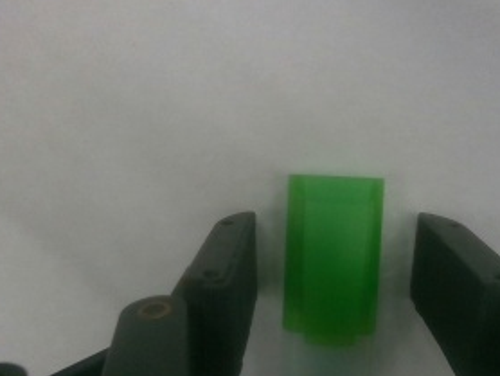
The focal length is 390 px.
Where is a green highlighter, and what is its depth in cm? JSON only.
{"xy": [335, 202], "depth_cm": 9.4}
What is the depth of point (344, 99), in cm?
10.6
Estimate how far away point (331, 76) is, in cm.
10.5
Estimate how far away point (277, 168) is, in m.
0.108
